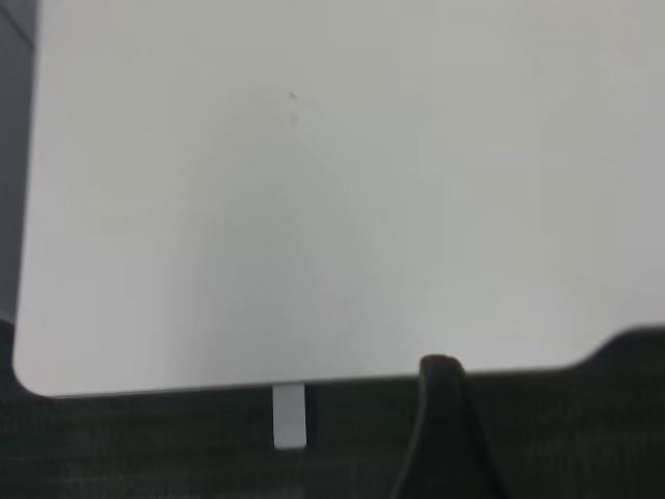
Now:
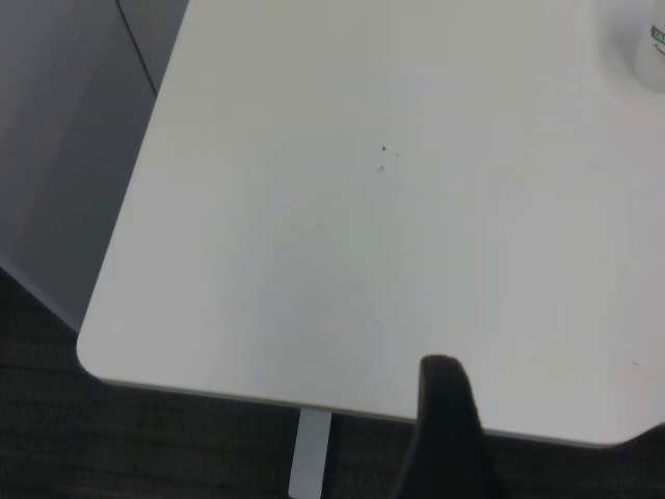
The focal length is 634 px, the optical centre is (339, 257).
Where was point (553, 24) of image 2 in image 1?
out of view
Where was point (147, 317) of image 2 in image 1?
[76, 325]
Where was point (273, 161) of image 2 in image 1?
[180, 133]
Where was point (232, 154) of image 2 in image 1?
[133, 132]
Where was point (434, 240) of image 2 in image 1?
[363, 189]
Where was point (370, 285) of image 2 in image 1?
[305, 248]
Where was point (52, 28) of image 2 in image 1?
out of view
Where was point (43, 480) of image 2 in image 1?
[27, 480]
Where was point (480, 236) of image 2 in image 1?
[409, 177]
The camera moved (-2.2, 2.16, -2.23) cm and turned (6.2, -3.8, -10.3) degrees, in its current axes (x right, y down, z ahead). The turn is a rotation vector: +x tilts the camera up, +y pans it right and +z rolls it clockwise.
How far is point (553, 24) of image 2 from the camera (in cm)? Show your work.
In image 1: out of view, so can't triangulate
Depth by eye ≈ 62.7 cm
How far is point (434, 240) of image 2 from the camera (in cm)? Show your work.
In image 1: (363, 189)
Lens distortion: small
Without the rotation = (363, 189) rotated by (-6.2, 3.8, 10.3) degrees = (410, 267)
Shift in y = 267 − 240 = 27 px
Pixels from centre = 267 − 257 = 10 px
Depth = (focal length × move down − pixels from centre × move ahead) / shift = (634 × 2.16 − 10 × (-2.23)) / 27 = (1369.44 − (-22.3)) / 27 = 1391.74 / 27 = 51.5 cm
